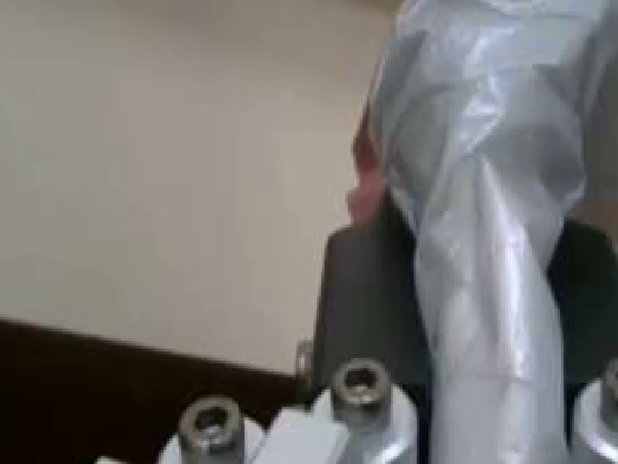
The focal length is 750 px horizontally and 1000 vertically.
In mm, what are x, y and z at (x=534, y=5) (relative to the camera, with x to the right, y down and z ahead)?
(37, -28, 118)

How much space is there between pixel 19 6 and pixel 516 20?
0.21 meters

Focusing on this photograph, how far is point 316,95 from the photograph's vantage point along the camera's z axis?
300 millimetres

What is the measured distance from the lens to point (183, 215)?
1.010 ft

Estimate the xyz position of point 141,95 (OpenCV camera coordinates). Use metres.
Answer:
(-0.062, -0.039, 0.292)

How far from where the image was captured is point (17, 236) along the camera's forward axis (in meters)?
0.30

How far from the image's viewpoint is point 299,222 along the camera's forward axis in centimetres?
31.5

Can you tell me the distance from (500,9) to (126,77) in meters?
0.20

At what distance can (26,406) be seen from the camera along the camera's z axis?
0.64 metres

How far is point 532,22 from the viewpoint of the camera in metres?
0.12

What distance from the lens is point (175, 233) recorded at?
310 mm

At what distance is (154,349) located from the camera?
0.32m

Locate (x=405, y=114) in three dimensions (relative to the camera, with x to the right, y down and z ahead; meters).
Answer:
(0.016, -0.015, 0.124)

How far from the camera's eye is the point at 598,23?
117 millimetres

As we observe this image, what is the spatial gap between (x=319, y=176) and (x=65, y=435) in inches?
15.77
